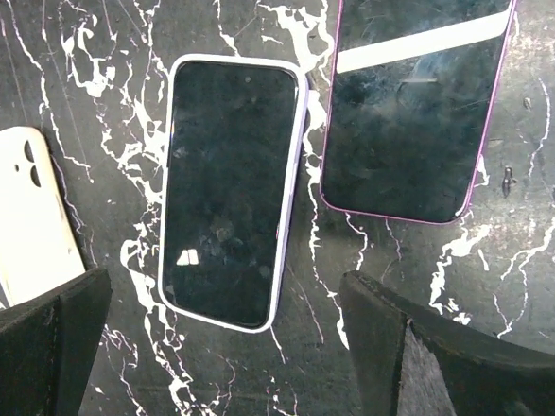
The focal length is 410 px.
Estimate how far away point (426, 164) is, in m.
0.191
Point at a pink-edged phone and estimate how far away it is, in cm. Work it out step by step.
Position in the image: (410, 104)
Edges: (332, 94), (486, 113)
Size in the image = √((486 − 332)² + (113 − 94)²) = 155 px
True size ≈ 6.8 cm
Distance = focal length × true size ÷ size in the image = 410 × 6.8 ÷ 155 = 18.0 cm
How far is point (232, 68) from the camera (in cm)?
20.7
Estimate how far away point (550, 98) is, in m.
0.175
